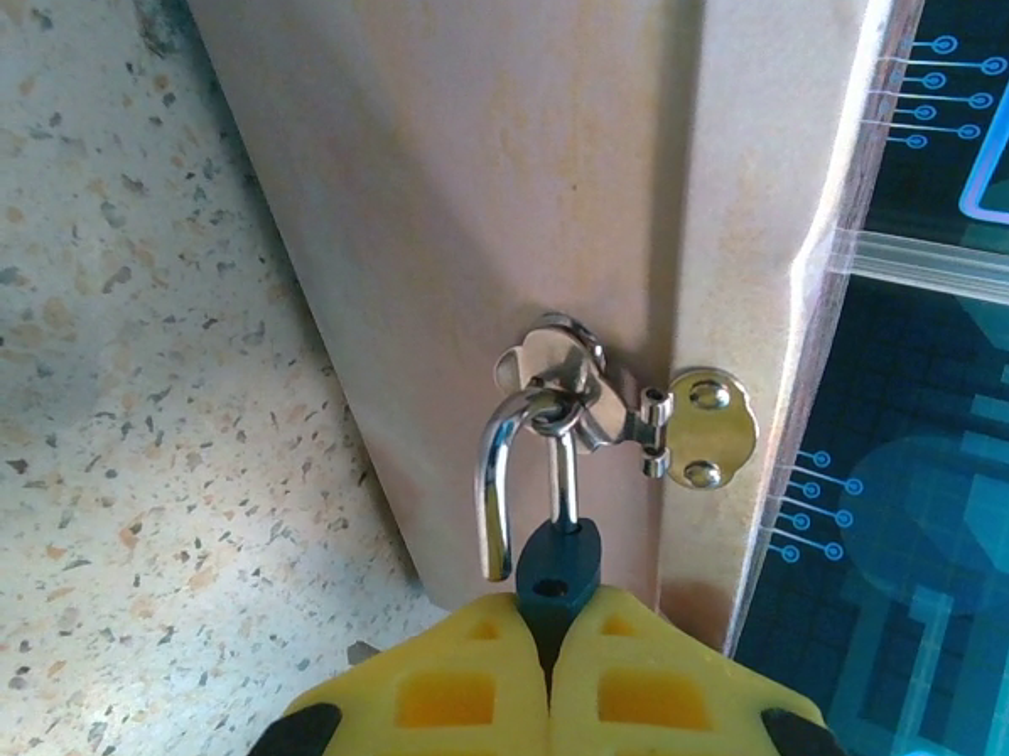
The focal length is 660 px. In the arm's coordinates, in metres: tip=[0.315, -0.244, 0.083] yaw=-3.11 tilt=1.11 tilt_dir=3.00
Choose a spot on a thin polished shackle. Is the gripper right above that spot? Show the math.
Thin polished shackle: at (496, 478)
Going straight down, the gripper lands at: (207, 476)
Error right in the image ≈ 0.007 m
Error up in the image ≈ 0.020 m
Image right, in the arm's axes = (cos(yaw), sin(yaw)) = (cos(-3.11), sin(-3.11)) = (-1.000, -0.032)
Image up, in the arm's axes = (-sin(yaw), cos(yaw)) = (0.032, -1.000)
Move = error right × image right + error up × image up = 0.007 × (-1.000, -0.032) + 0.020 × (0.032, -1.000) = (-0.006, -0.020) m
Target = tip + move = (0.315, -0.244) + (-0.006, -0.020) = (0.309, -0.264) m
Distance to move = √((-0.006)² + (-0.020)²) = 0.021 m
Lined up (within 0.02 m)? 0.021 ≥ 0.02, so no
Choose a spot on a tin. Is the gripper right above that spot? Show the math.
Tin: at (507, 191)
Going straight down, the gripper lands at: (207, 476)
Error right in the image ≈ 0.016 m
Error up in the image ≈ 0.057 m
Image right, in the arm's axes = (cos(yaw), sin(yaw)) = (cos(-3.11), sin(-3.11)) = (-1.000, -0.032)
Image up, in the arm's axes = (-sin(yaw), cos(yaw)) = (0.032, -1.000)
Move = error right × image right + error up × image up = 0.016 × (-1.000, -0.032) + 0.057 × (0.032, -1.000) = (-0.014, -0.058) m
Target = tip + move = (0.315, -0.244) + (-0.014, -0.058) = (0.301, -0.302) m
Distance to move = √((-0.014)² + (-0.058)²) = 0.060 m
Lined up (within 0.02 m)? 0.060 ≥ 0.02, so no
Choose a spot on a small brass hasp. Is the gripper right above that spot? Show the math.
Small brass hasp: at (706, 427)
Going straight down, the gripper lands at: (207, 476)
Error right in the image ≈ 0.018 m
Error up in the image ≈ 0.029 m
Image right, in the arm's axes = (cos(yaw), sin(yaw)) = (cos(-3.11), sin(-3.11)) = (-1.000, -0.032)
Image up, in the arm's axes = (-sin(yaw), cos(yaw)) = (0.032, -1.000)
Move = error right × image right + error up × image up = 0.018 × (-1.000, -0.032) + 0.029 × (0.032, -1.000) = (-0.017, -0.030) m
Target = tip + move = (0.315, -0.244) + (-0.017, -0.030) = (0.298, -0.274) m
Distance to move = √((-0.017)² + (-0.030)²) = 0.034 m
Lined up (within 0.02 m)? 0.034 ≥ 0.02, so no
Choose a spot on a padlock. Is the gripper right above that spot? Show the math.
Padlock: at (559, 566)
Going straight down, the gripper lands at: (207, 476)
Error right in the image ≈ 0.003 m
Error up in the image ≈ 0.011 m (measured in the arm's xy plane; from this camera angle, the point appears below the landing spot)
Image right, in the arm's axes = (cos(yaw), sin(yaw)) = (cos(-3.11), sin(-3.11)) = (-1.000, -0.032)
Image up, in the arm's axes = (-sin(yaw), cos(yaw)) = (0.032, -1.000)
Move = error right × image right + error up × image up = 0.003 × (-1.000, -0.032) + 0.011 × (0.032, -1.000) = (-0.003, -0.011) m
Target = tip + move = (0.315, -0.244) + (-0.003, -0.011) = (0.312, -0.255) m
Distance to move = √((-0.003)² + (-0.011)²) = 0.011 m
Lined up (within 0.02 m)? 0.011 < 0.02, so yes
